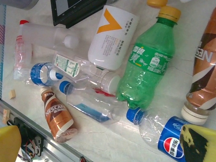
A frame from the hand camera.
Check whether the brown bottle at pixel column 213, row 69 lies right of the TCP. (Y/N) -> Y
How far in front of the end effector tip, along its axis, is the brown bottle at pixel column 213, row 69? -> 3.9 inches
